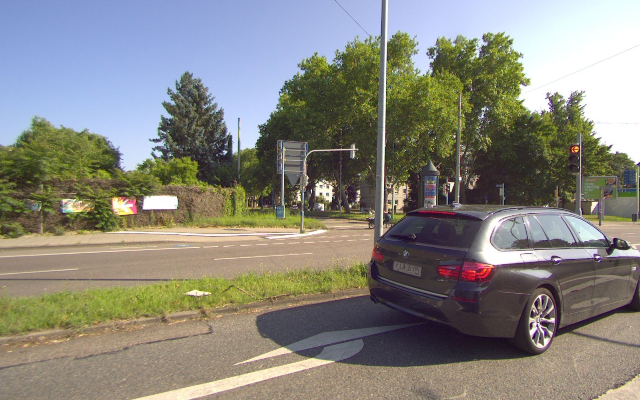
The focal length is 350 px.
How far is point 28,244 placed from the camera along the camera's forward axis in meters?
11.8

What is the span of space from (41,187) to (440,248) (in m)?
16.9

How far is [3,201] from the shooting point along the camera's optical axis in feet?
44.6

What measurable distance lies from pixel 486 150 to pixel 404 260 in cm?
5151

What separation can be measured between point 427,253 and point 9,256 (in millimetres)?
10684

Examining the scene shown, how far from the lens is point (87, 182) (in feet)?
52.3

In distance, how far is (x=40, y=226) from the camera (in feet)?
48.3

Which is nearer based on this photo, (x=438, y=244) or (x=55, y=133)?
(x=438, y=244)

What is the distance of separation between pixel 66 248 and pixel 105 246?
3.50 ft

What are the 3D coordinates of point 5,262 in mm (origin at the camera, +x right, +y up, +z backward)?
(-7196, -1377, -7968)

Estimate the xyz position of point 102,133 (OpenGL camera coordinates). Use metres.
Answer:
(-27.72, 8.09, -44.39)

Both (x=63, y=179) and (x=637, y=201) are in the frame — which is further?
(x=637, y=201)

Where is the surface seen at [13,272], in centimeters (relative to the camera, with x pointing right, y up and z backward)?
(-606, -138, -691)

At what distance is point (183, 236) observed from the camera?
1445cm

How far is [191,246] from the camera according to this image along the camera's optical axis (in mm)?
11233

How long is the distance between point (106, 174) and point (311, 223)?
12.2 metres

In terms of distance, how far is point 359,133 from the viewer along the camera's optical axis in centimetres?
3224

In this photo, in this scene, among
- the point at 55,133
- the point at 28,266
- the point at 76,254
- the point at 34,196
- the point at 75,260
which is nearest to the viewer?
the point at 28,266

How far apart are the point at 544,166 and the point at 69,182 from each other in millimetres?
50396

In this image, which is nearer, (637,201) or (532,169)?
(532,169)

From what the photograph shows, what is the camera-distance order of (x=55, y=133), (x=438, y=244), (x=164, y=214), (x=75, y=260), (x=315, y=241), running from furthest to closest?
(x=55, y=133)
(x=164, y=214)
(x=315, y=241)
(x=75, y=260)
(x=438, y=244)

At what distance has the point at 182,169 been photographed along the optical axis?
95.2 feet

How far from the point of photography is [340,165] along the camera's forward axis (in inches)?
2026
